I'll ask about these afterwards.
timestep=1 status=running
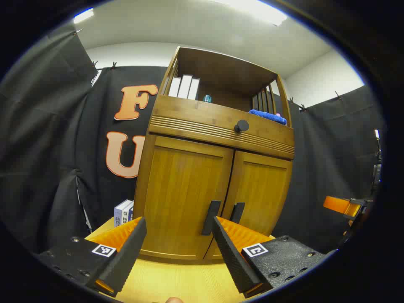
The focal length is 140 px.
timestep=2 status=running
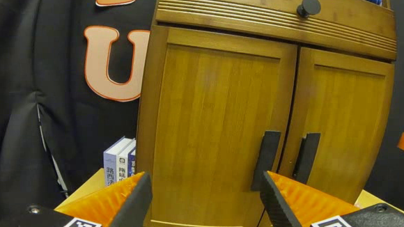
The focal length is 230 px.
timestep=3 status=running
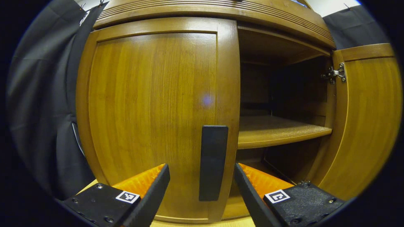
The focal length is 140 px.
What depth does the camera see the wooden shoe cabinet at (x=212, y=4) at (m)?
0.145

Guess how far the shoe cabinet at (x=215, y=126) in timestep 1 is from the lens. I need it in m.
0.417

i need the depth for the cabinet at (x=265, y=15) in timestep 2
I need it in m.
0.357

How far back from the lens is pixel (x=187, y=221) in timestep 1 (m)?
0.373

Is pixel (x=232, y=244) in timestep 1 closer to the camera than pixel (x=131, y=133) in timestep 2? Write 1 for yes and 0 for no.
1

